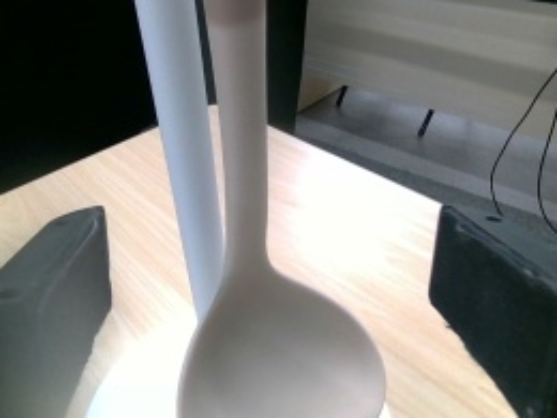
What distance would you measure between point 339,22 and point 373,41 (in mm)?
157

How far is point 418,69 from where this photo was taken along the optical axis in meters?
1.609

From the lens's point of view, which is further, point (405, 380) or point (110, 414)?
point (405, 380)

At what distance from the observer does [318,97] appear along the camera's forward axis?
91.68 inches

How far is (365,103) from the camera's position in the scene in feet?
7.497

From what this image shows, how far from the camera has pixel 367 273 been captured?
441 mm

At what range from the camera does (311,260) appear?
45.6cm

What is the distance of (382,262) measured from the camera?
452 mm

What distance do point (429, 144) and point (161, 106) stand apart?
1.935m

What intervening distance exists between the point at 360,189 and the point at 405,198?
0.050 metres

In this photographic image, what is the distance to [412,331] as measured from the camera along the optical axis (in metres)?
0.388

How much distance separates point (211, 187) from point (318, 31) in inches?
70.36

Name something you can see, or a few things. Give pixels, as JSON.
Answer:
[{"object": "ladle", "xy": [281, 371]}]

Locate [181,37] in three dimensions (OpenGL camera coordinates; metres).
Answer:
(-0.030, 0.053, -0.142)

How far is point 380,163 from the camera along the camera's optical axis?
1.867 meters

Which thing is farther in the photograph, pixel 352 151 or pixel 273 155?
pixel 352 151

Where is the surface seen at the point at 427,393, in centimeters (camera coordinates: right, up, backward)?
(10.5, -13.2, -34.5)

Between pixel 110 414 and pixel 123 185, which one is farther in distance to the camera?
pixel 123 185
